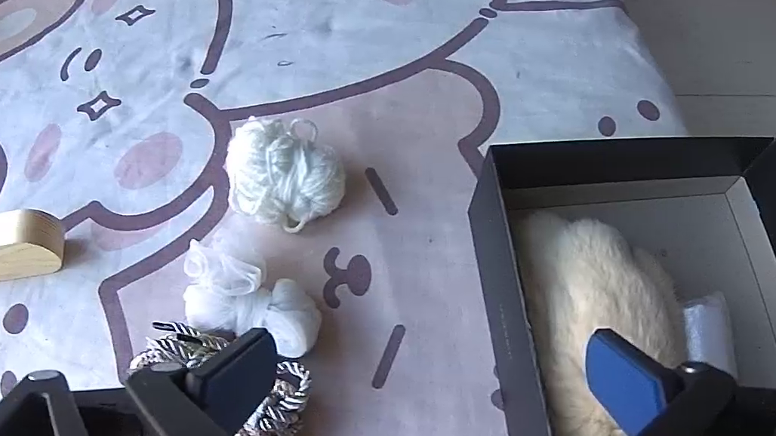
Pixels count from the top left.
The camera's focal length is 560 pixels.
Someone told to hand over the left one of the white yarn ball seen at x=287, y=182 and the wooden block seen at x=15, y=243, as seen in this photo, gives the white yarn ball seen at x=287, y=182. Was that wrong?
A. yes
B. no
A

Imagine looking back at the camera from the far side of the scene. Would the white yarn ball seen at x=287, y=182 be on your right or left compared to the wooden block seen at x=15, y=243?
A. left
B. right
A

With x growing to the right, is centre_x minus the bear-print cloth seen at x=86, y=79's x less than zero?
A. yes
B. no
B

